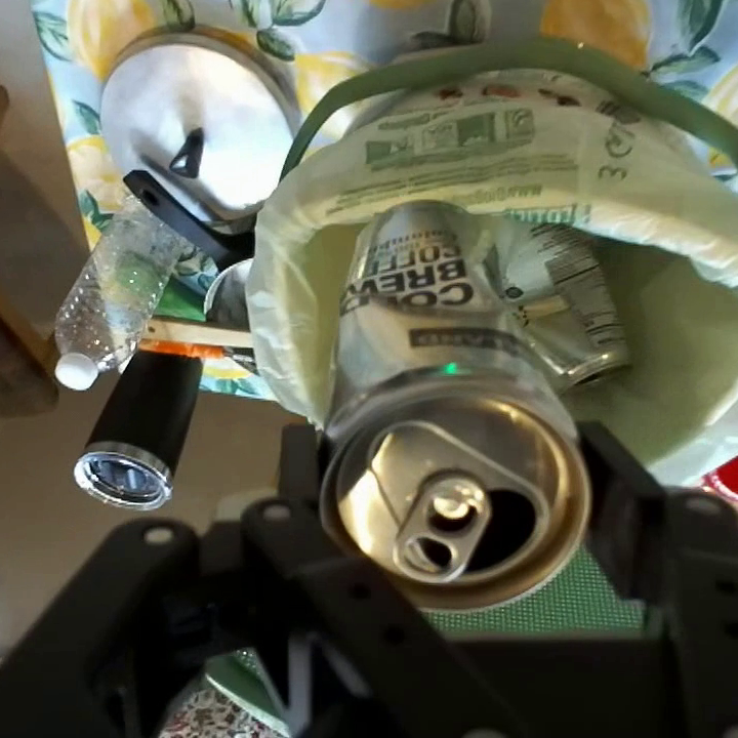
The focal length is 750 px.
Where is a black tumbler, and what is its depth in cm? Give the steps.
Position in the image: (125, 467)
Opposite edges: (116, 504), (156, 353)
Apparent size = √((156 - 116)² + (504 - 353)²) = 156 px
Actual size ≈ 15.1 cm
Depth = focal length × actual size / apparent size = 750 × 15.1 / 156 = 72.6 cm
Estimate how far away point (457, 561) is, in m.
0.142
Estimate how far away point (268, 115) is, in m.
0.555
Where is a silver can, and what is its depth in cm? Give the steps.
Position in the image: (457, 495)
Opposite edges: (334, 399), (567, 413)
Apparent size = √((567 - 334)² + (413 - 399)²) = 233 px
Actual size ≈ 4.6 cm
Depth = focal length × actual size / apparent size = 750 × 4.6 / 233 = 14.8 cm
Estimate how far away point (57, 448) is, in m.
1.769
